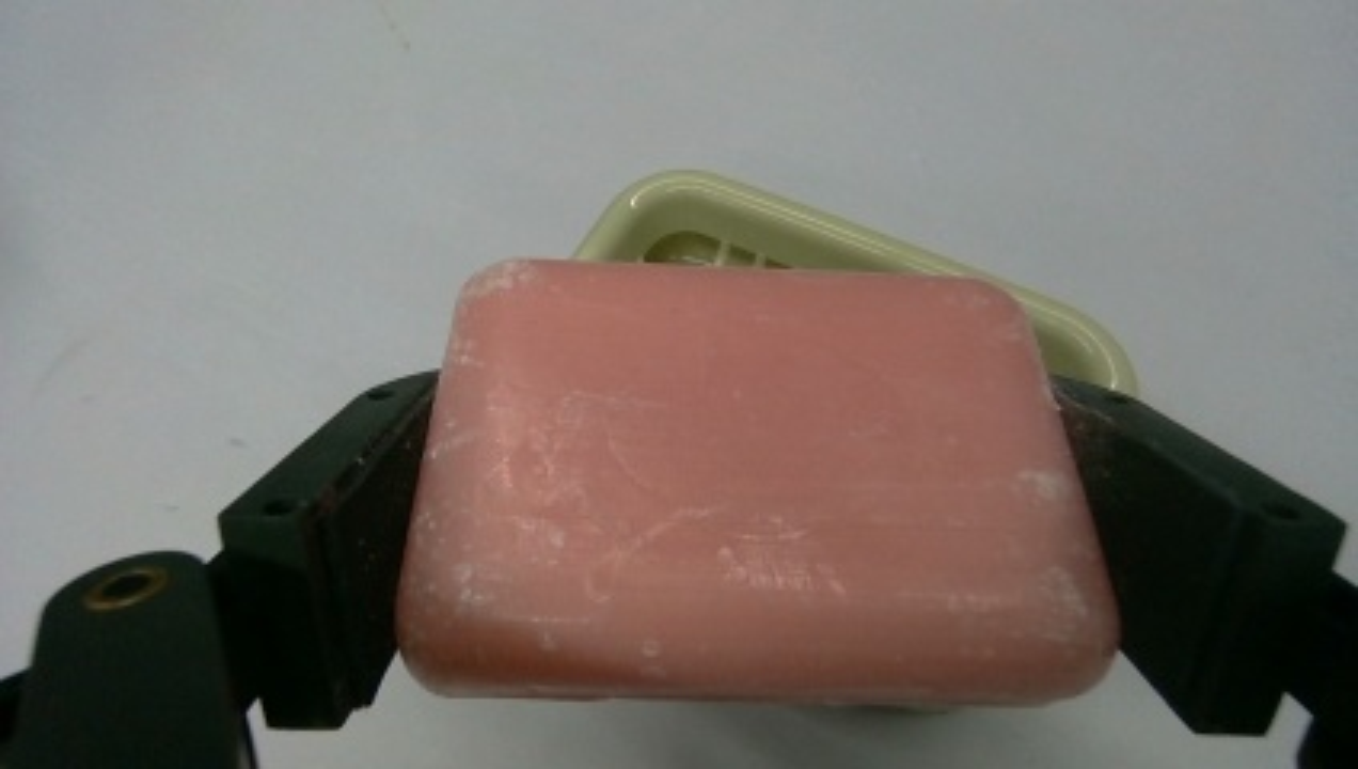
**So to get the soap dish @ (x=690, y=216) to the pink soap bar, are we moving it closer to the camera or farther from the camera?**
closer

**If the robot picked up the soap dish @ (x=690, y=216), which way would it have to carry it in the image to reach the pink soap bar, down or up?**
down

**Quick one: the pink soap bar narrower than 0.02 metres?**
no

